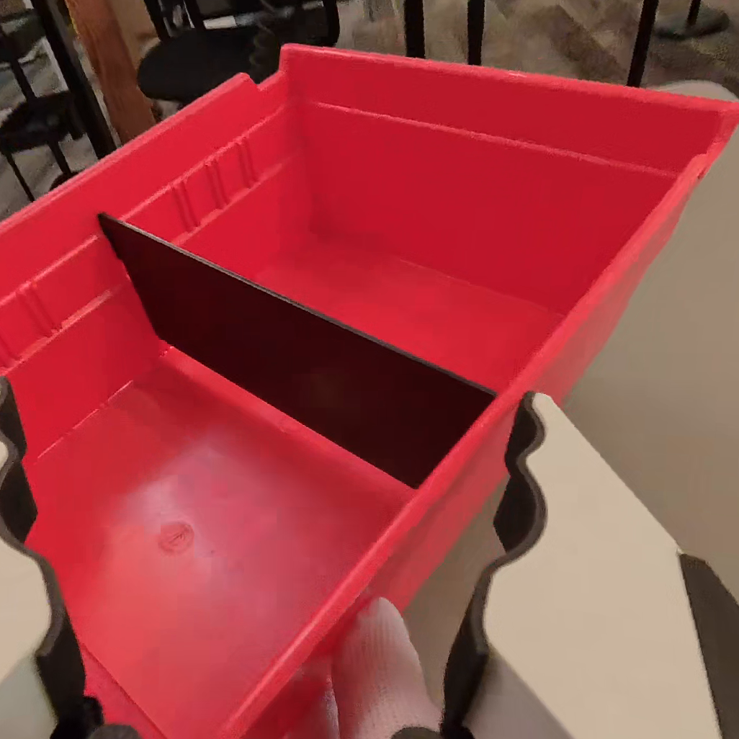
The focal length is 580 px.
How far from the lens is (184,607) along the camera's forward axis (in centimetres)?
21.1

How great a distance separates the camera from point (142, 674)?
0.194 meters

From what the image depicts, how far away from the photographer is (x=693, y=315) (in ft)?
1.156

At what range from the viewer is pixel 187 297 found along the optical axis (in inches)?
9.85

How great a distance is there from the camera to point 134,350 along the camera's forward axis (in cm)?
29.1

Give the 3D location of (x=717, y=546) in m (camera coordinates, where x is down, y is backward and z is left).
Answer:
(0.072, -0.250, -0.132)

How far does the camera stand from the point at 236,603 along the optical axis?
21.1 centimetres

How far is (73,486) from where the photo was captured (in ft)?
0.826

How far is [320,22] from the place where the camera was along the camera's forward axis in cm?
176.9

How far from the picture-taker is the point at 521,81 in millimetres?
262

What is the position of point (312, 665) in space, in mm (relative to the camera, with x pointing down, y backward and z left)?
(66, -121, 13)

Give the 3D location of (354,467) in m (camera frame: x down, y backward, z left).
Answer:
(0.044, -0.252, 0.010)

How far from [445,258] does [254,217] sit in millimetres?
106
